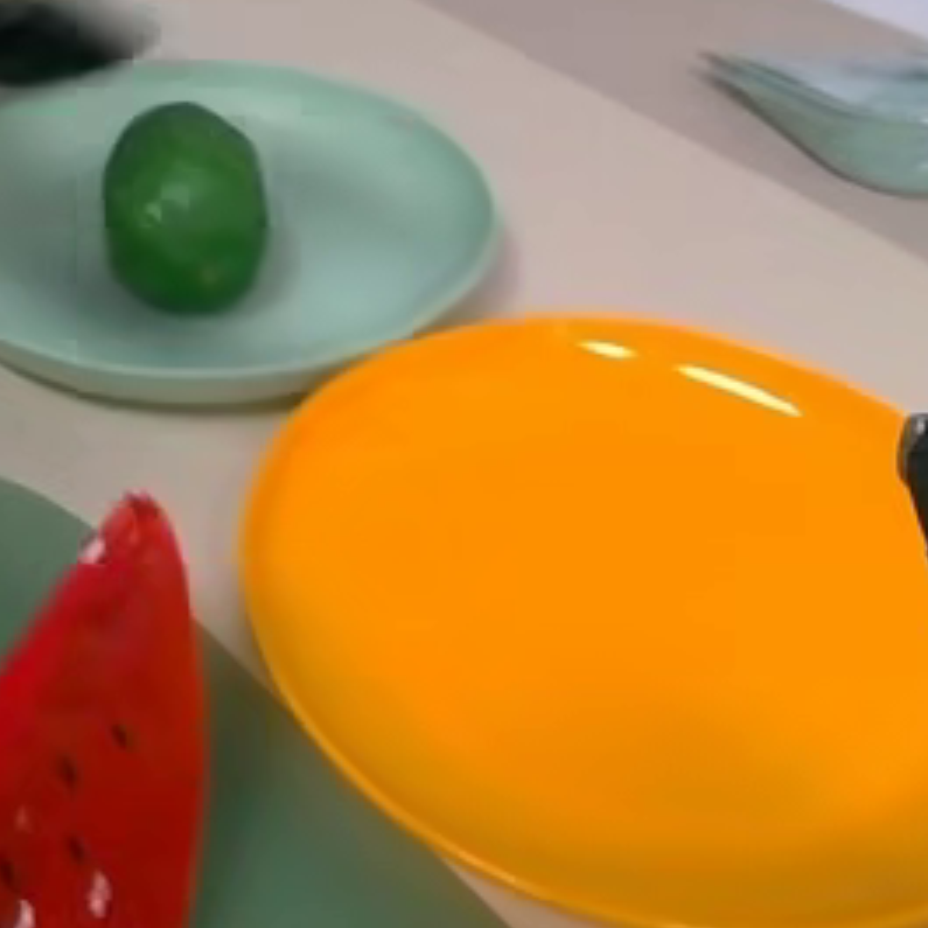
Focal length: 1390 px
Question: More than 100 millimetres wide: is that true of the bumpy dark-green ball? Write 1 for yes and 0 for no.
Answer: 0

Question: distance camera the bumpy dark-green ball
Answer: Approximately 415 millimetres

